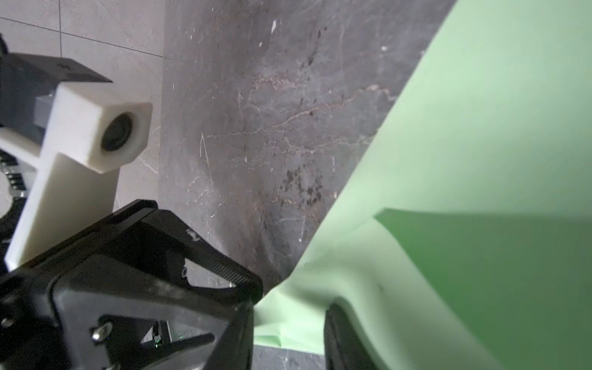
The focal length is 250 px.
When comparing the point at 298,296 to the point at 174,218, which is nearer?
the point at 298,296

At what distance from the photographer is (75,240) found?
0.131 m

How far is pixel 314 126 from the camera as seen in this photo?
11.1cm

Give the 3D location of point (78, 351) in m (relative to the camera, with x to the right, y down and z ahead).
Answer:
(-0.094, 0.067, 0.110)

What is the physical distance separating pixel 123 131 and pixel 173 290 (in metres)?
0.072

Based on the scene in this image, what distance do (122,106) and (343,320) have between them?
11.4cm

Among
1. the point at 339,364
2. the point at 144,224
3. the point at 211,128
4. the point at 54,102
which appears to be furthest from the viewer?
the point at 211,128

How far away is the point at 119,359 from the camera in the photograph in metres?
0.123

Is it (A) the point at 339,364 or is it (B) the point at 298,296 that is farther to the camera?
(B) the point at 298,296

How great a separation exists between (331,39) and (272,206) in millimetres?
84

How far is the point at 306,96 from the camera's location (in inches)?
4.54

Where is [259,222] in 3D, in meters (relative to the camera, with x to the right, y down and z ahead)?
(-0.023, 0.021, 0.155)

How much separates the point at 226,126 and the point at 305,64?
10.5 cm

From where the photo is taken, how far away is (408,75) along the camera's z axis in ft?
0.245

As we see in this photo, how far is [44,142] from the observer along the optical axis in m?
0.097

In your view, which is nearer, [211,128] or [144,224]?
[144,224]

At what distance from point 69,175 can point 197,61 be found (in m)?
0.207

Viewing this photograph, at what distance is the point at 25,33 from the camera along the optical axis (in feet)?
1.446

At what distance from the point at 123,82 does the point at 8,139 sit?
557mm

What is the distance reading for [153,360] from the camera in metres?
0.123

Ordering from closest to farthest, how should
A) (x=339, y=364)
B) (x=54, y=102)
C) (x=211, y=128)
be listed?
1. (x=339, y=364)
2. (x=54, y=102)
3. (x=211, y=128)

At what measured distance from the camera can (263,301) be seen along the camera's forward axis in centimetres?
12.9

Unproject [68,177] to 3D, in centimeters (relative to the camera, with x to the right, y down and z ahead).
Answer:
(-10.1, -0.3, 10.9)
